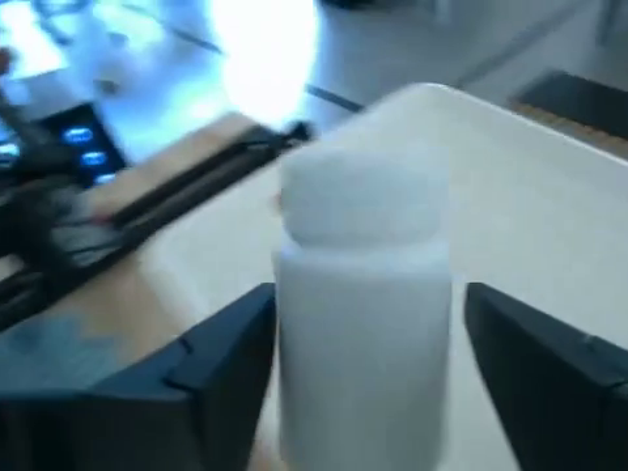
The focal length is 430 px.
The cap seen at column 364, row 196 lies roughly 4 cm from the fingertips.
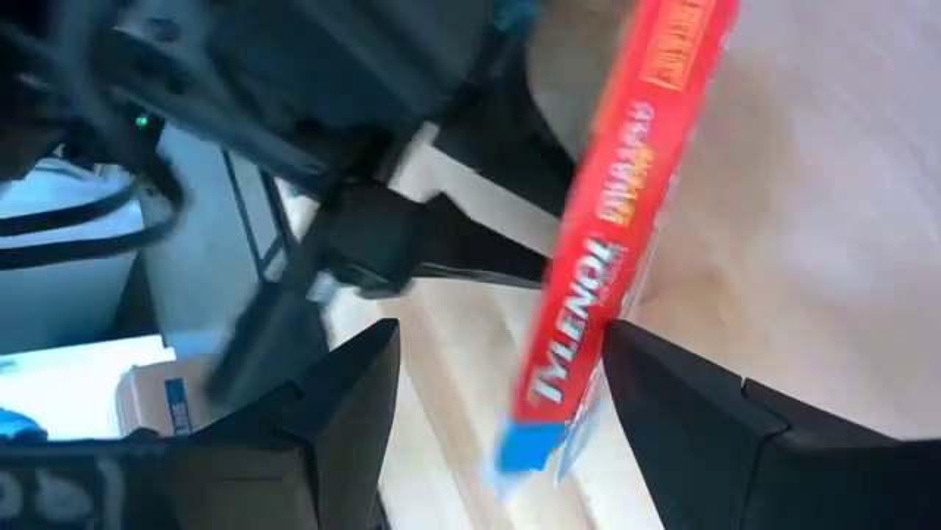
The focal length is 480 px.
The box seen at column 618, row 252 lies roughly 3 cm from the fingertips.
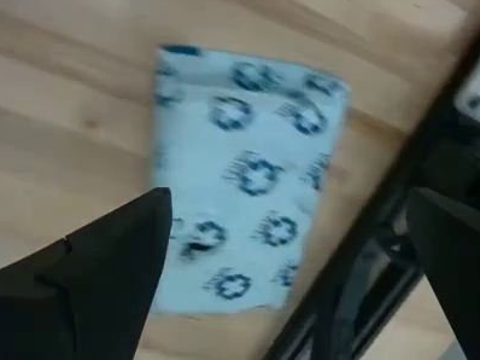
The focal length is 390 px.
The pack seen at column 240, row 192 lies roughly 13 cm from the fingertips.
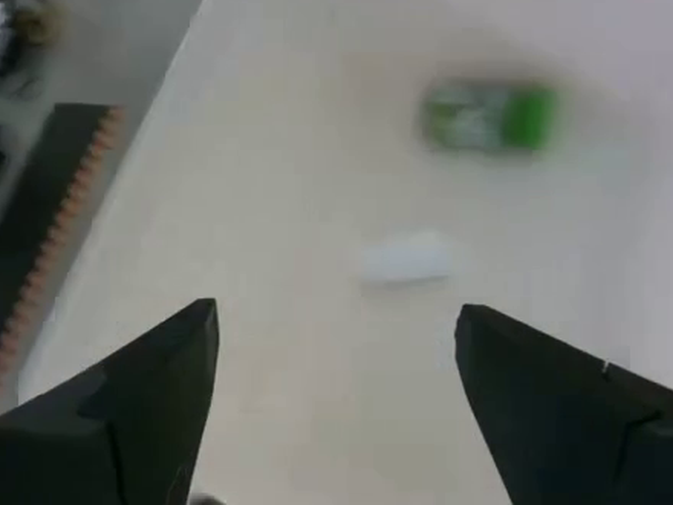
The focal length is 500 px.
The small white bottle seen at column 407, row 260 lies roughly 34 cm from the fingertips.
